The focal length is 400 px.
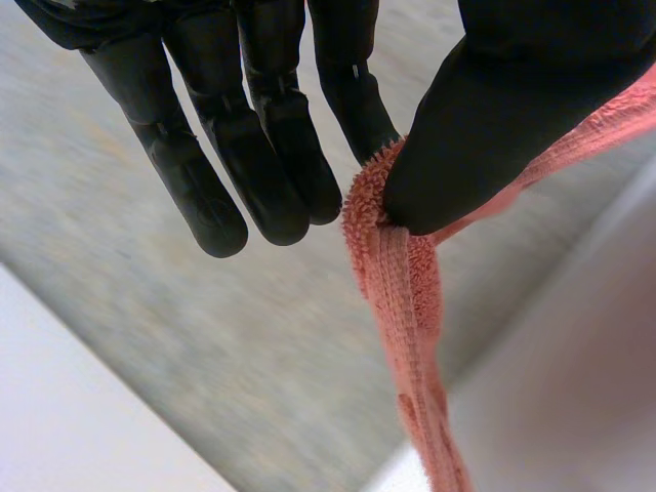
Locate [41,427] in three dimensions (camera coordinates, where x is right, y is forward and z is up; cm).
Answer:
(-34.8, 48.3, -21.6)

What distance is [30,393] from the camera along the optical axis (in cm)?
48.9

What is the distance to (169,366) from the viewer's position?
552 millimetres

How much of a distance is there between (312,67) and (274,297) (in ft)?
1.097

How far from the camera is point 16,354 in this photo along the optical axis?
0.494m

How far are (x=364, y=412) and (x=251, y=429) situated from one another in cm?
15.7

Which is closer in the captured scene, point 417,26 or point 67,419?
point 67,419

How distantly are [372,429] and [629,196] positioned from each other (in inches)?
19.10

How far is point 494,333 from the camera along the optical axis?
0.562 m

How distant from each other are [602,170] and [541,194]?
97mm

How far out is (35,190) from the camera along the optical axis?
560 millimetres

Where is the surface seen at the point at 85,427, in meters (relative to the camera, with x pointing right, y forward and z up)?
(-0.299, 0.489, -0.219)

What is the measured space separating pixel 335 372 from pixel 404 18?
518mm

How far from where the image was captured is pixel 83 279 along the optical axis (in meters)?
0.556

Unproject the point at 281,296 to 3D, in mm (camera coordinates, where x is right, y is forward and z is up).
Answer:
(-66, 560, -66)

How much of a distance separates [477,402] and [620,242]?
263 mm

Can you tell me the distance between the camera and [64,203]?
560mm

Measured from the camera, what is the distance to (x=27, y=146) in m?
0.563

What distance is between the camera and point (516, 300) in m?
0.565
